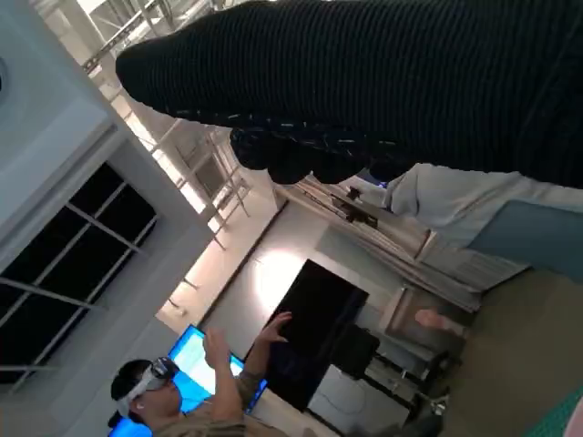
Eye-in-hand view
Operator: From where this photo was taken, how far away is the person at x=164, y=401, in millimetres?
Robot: Looks like 1112mm.
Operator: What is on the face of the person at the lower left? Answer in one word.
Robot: Headset
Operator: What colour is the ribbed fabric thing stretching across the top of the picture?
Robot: Black
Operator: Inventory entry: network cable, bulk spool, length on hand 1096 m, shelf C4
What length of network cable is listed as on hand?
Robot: 1096 m
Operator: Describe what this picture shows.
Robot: A tilted view of an indoor room with a dark ribbed glove across the top, a person in a headset raising their hands at the lower left, and screens behind them.
